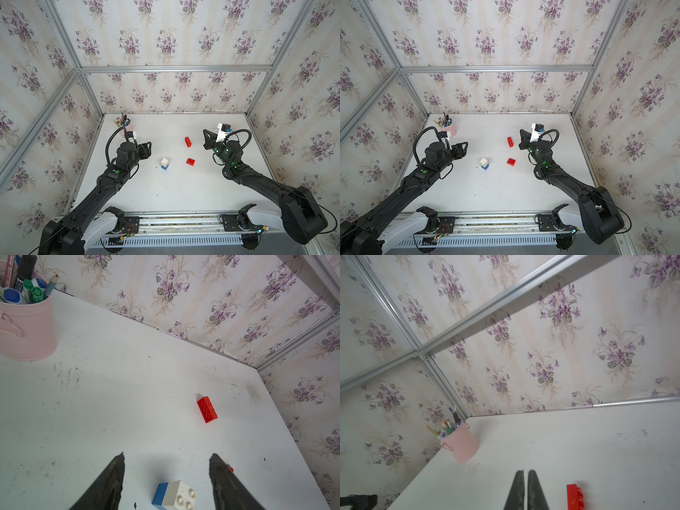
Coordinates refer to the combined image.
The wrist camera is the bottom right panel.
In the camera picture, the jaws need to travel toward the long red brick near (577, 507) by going down.
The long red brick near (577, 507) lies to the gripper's right.
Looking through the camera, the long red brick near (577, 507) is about 27.9 centimetres away.
